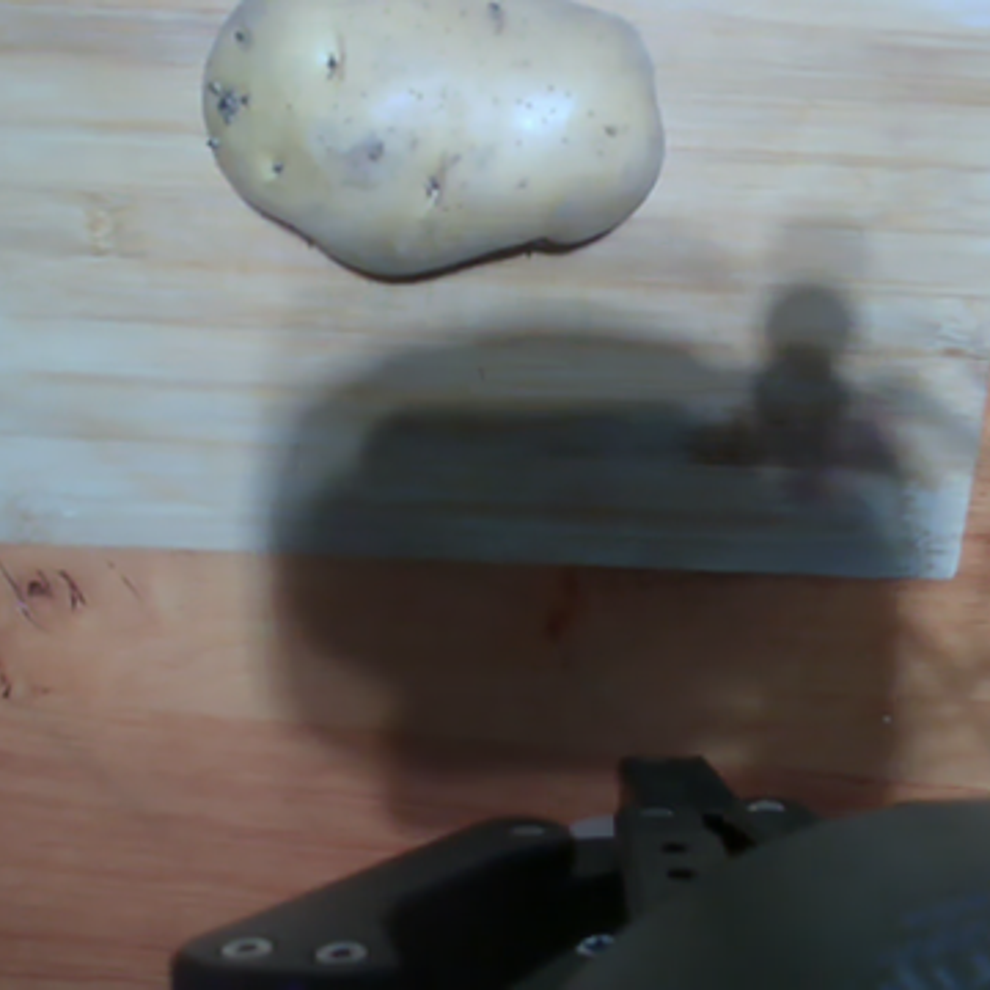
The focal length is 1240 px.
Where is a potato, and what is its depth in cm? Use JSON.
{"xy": [433, 127], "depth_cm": 31.3}
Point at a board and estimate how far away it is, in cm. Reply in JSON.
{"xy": [677, 397], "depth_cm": 39.4}
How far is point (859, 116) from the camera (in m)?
0.372
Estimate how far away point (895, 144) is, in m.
0.375
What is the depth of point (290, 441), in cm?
39.8
